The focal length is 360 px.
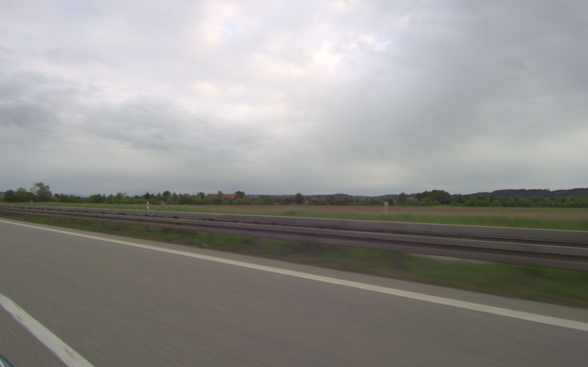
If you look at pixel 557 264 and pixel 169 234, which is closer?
pixel 557 264

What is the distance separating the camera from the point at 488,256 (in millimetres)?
5675

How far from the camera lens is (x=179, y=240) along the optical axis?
37.6ft

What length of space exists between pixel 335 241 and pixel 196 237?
5188mm

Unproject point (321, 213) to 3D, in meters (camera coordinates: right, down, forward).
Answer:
(2.16, 2.25, 27.98)

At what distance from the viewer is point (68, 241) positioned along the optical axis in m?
11.8

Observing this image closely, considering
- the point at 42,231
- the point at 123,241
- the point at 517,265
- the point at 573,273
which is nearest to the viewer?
the point at 517,265

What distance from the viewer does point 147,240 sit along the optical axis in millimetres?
11719

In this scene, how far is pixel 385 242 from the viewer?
682 centimetres

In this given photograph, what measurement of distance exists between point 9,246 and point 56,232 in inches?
174

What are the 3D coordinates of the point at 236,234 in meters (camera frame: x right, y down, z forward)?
(-1.53, 1.31, 9.44)

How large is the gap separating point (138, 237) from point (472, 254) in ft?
34.6

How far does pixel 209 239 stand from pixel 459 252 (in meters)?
7.06

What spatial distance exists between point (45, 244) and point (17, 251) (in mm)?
1944

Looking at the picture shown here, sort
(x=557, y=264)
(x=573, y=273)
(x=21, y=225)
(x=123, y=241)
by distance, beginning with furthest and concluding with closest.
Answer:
(x=21, y=225) > (x=123, y=241) > (x=573, y=273) > (x=557, y=264)

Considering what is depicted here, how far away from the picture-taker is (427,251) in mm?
6207

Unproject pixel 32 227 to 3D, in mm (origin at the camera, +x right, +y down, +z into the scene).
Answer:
(-13206, 2179, 17704)

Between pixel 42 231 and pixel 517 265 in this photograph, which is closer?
pixel 517 265

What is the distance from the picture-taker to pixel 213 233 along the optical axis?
10127 mm

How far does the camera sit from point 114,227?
53.4 feet

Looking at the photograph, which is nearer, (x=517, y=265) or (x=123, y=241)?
(x=517, y=265)

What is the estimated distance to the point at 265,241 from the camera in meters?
10.6

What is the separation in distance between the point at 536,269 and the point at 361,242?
2.94 meters
